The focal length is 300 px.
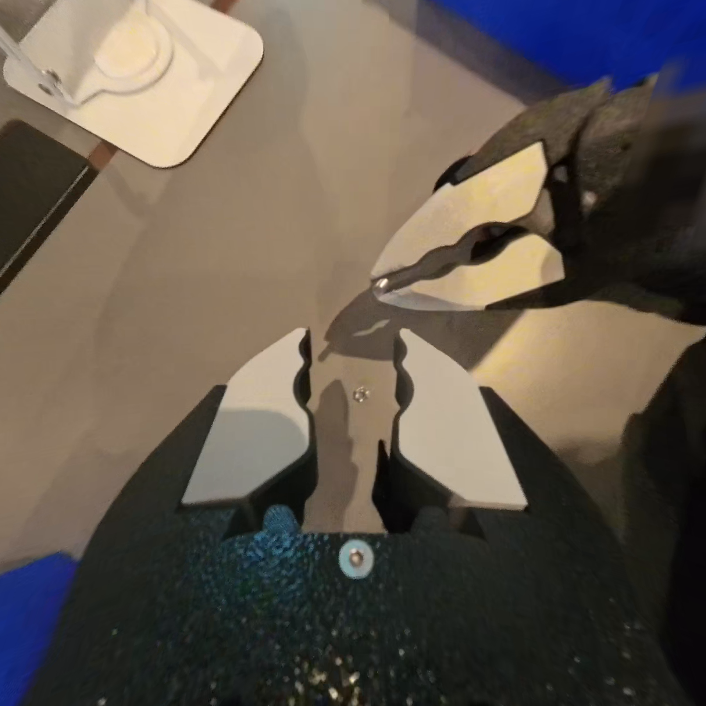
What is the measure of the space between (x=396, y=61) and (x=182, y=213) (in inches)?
9.76

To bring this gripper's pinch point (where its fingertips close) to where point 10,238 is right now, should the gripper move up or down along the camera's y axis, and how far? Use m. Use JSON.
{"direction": "up", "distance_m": 0.095}

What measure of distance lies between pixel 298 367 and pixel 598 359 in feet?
0.83

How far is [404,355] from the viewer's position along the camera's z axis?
109mm

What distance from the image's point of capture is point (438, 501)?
66 millimetres

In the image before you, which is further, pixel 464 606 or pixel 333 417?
pixel 333 417

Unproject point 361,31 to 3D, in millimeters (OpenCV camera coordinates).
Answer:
(8, -314, 289)

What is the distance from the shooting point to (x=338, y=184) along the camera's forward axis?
0.875ft

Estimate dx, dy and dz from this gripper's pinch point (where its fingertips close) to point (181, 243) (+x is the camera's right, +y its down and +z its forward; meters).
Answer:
(-0.152, -0.089, 0.119)

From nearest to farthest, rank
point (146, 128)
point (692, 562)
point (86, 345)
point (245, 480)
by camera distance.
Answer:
point (245, 480) < point (692, 562) < point (86, 345) < point (146, 128)

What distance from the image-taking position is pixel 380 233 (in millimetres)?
259

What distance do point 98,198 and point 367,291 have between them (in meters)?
0.26

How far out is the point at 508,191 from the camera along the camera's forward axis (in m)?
0.14

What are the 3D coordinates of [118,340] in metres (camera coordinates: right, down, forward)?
(-0.199, -0.011, 0.251)

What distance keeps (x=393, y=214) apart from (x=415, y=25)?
0.20 metres

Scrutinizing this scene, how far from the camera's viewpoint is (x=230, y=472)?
68 mm

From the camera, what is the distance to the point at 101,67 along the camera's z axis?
28.0cm

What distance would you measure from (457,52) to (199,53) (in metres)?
0.25

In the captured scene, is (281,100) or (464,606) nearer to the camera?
(464,606)

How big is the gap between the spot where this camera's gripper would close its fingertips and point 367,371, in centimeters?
10.1

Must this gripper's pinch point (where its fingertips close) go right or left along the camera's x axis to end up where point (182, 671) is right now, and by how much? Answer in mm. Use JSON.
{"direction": "left", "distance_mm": 22}

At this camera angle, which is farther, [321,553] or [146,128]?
[146,128]

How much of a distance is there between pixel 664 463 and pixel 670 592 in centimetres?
8.7

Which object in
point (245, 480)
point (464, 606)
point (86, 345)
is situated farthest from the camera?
point (86, 345)

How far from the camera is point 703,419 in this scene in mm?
226

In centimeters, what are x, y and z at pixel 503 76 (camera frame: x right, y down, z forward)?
(14.1, -25.8, 27.6)

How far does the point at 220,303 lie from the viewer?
25.4 cm
